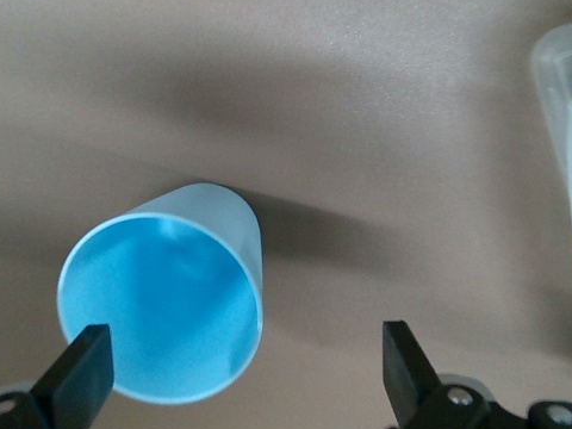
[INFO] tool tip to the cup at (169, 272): 3.5 in
